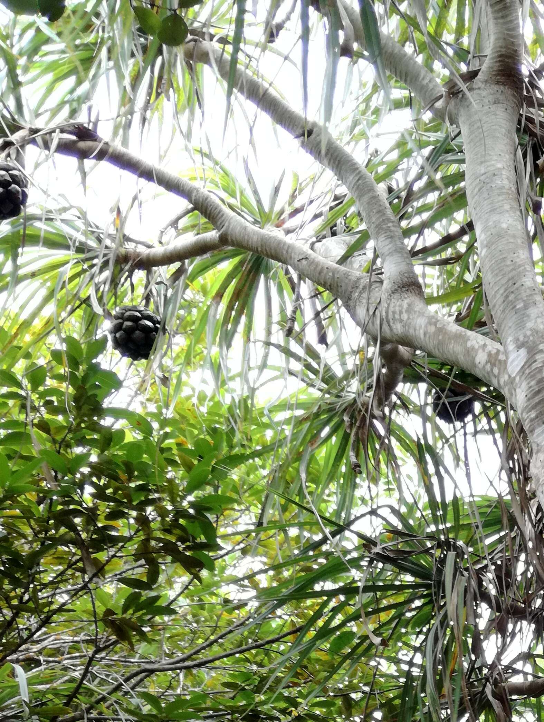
Measured across, the dark fruit at 134,331 comes to 17 cm.
The distance from the camera to the dark fruit at 134,331 is 320 cm.
Measured point to point, the branch at 328,275 and the dark fruit at 134,331 are 100 cm apart.
